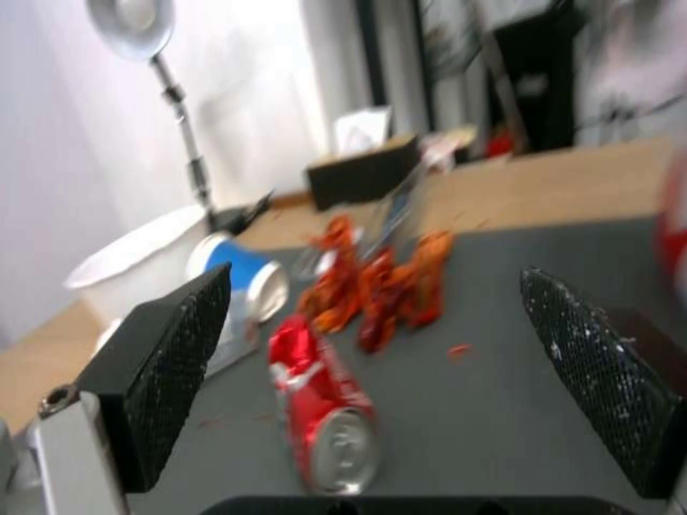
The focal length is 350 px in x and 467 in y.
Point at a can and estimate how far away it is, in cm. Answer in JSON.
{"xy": [325, 408], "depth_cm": 25.1}
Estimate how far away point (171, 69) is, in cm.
94.8
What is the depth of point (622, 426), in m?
0.079
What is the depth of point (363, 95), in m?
0.990
